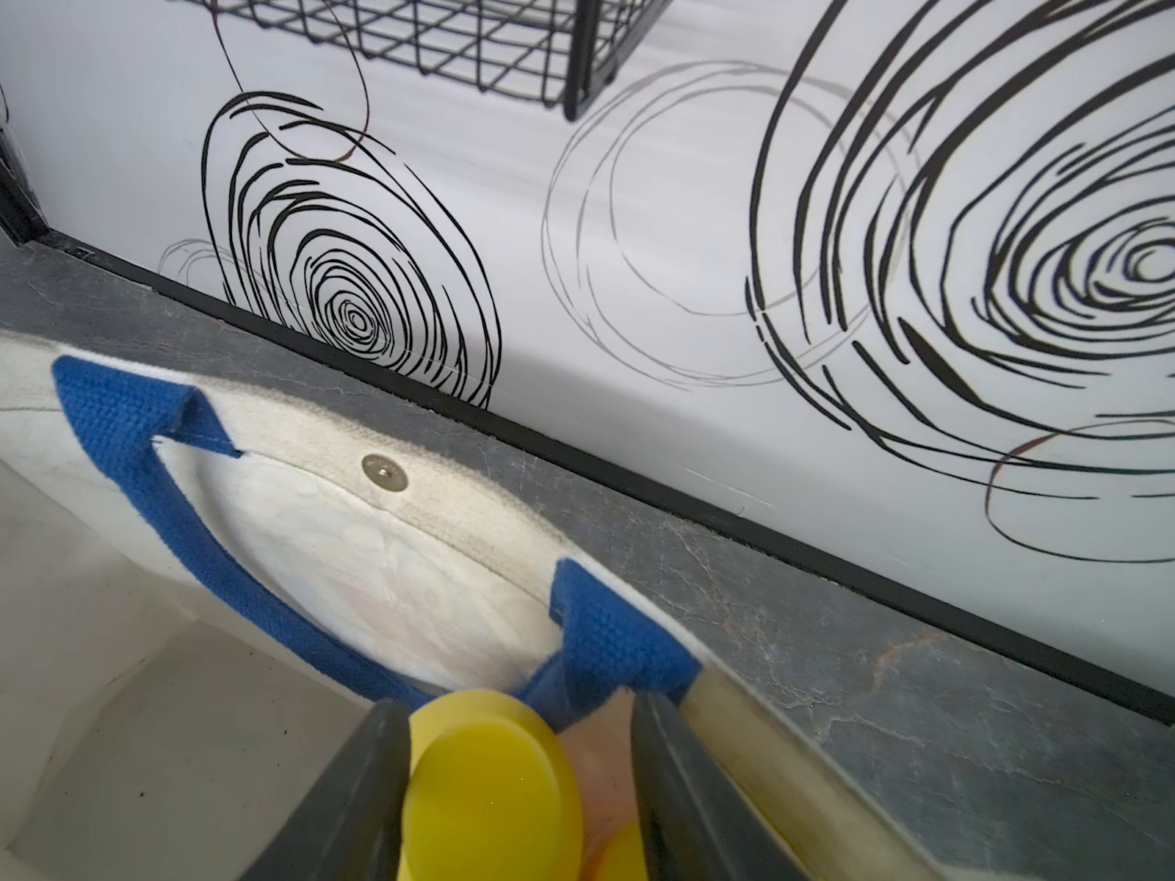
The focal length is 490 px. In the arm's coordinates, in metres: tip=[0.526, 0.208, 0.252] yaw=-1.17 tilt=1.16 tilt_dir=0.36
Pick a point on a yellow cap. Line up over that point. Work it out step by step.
Yellow cap: pixel (493, 812)
Going straight down, the gripper lands at: (523, 719)
Offset right in the picture ≈ -0.005 m
Offset up in the picture ≈ -0.015 m
Picture right, in the arm's axes = (cos(yaw), sin(yaw)) = (cos(-1.17), sin(-1.17)) = (0.390, -0.921)
Picture up, in the arm's axes = (-sin(yaw), cos(yaw)) = (0.921, 0.390)
Move = offset right × picture right + offset up × picture up = -0.005 × (0.390, -0.921) + (-0.015) × (0.921, 0.390) = (-0.016, -0.001) m
Target = tip + move = (0.526, 0.208) + (-0.016, -0.001) = (0.510, 0.207) m
Distance to move = √((-0.016)² + (-0.001)²) = 0.016 m
Already lined up (within 0.02 m)? 0.016 < 0.02, so yes
